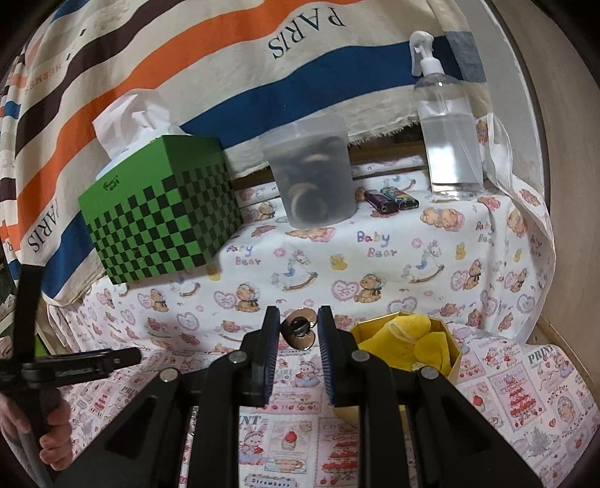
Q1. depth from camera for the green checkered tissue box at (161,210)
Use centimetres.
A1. 18.8 centimetres

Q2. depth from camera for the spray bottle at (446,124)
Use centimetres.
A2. 18.9 centimetres

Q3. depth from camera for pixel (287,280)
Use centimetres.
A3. 23.1 centimetres

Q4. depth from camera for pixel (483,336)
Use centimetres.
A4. 18.9 centimetres

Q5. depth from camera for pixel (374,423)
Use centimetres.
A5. 4.5 centimetres

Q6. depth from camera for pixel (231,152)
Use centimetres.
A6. 28.2 centimetres

